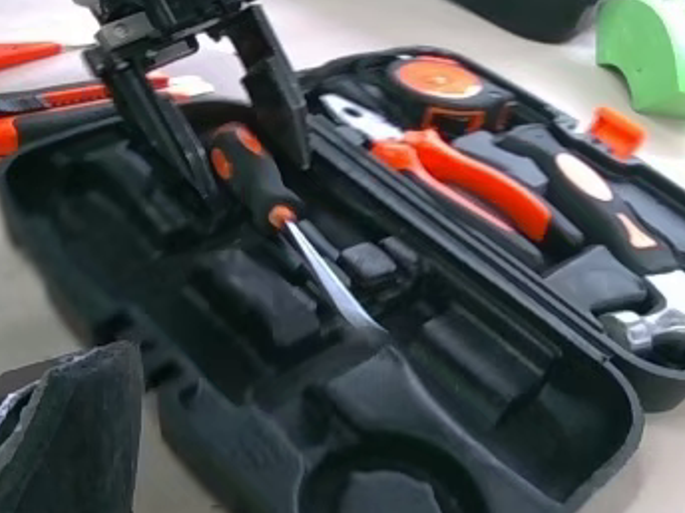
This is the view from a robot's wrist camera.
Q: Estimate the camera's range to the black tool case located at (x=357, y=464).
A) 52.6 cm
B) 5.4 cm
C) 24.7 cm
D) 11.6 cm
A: C
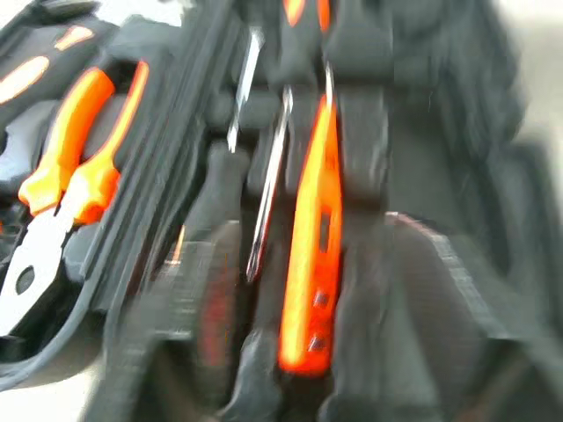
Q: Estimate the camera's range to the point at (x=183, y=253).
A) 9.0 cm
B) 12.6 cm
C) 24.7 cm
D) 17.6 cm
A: A
